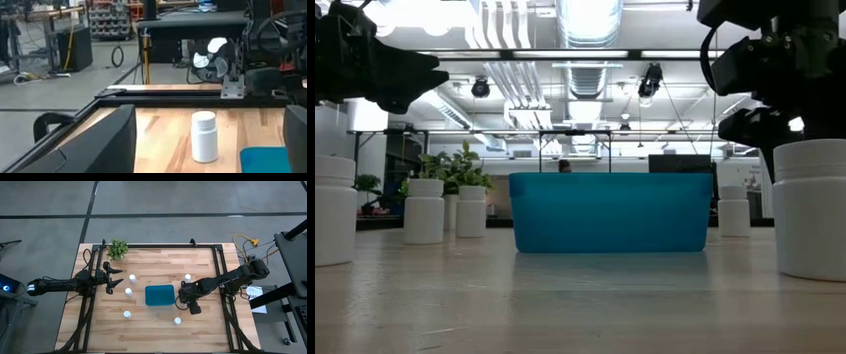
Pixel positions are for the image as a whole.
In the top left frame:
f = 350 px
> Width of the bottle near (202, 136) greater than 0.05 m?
No.
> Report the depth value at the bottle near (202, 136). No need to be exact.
0.50 m.
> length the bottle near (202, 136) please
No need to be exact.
0.07 m.
